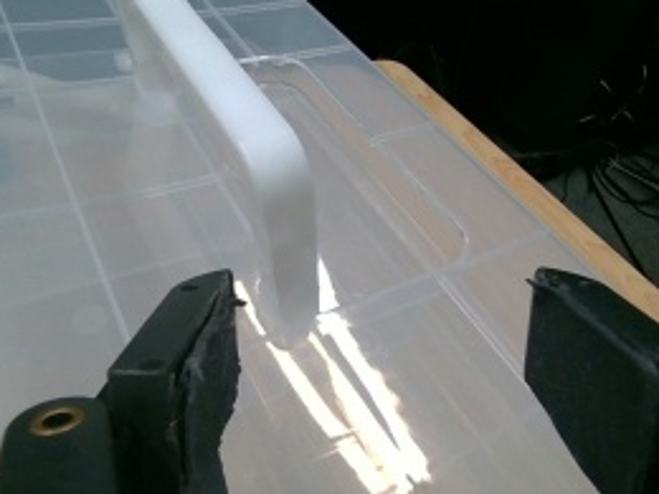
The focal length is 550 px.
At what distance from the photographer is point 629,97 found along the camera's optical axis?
1683 mm

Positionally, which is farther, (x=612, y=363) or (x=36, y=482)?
(x=612, y=363)

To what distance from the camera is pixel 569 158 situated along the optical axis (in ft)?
5.43

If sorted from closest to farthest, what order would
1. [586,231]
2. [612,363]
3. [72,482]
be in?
1. [72,482]
2. [612,363]
3. [586,231]

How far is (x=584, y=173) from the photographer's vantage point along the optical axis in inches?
68.14

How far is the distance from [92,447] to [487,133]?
1.79 meters

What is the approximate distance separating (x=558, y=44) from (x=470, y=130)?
1098 millimetres

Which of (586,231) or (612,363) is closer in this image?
(612,363)

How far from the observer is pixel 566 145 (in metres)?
1.61

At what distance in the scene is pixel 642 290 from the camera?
43.3 centimetres

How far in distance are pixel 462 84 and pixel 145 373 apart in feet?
5.34

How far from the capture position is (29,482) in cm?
5.5

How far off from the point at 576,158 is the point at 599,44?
14.51 inches

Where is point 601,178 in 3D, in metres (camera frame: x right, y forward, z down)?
(0.860, 1.732, -0.215)

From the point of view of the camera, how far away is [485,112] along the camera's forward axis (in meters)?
1.70

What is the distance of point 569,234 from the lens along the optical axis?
1.537ft

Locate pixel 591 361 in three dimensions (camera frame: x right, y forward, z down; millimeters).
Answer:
(39, 80, 17)
